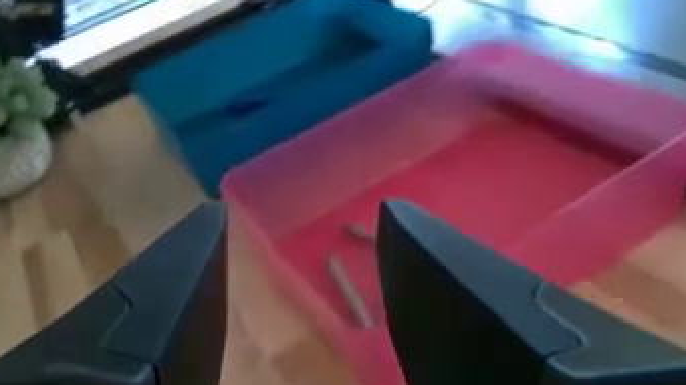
distance left right from fingers to the pink plastic bin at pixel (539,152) (cm)? Number only. Positive means right.
Answer:
+20.7
How far should the end effector advance along its axis to be level with the pink plastic bin (cm)? Number only.
Answer:
35.3
